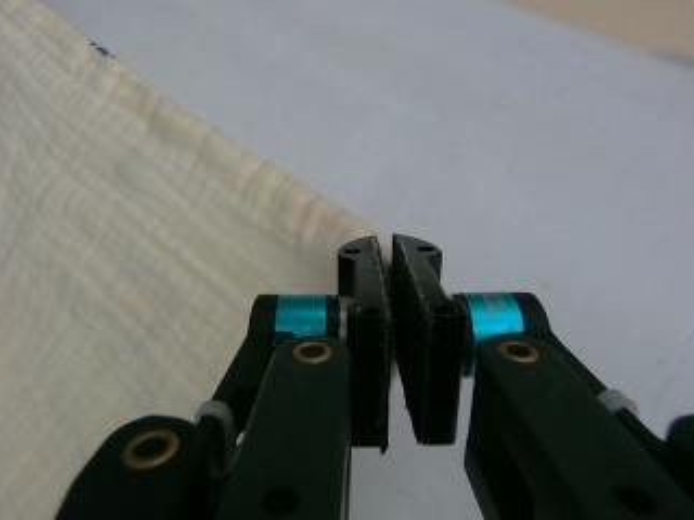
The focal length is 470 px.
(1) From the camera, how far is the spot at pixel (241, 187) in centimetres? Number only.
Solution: 18.5
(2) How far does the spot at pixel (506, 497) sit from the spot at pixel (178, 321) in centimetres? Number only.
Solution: 13.1
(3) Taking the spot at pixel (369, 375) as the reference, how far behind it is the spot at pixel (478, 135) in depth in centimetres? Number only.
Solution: 11.4
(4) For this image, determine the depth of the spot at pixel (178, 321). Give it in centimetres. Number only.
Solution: 16.6
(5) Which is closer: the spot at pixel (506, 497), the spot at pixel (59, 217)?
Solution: spot at pixel (506, 497)
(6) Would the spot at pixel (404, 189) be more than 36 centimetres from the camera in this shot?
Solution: Nope
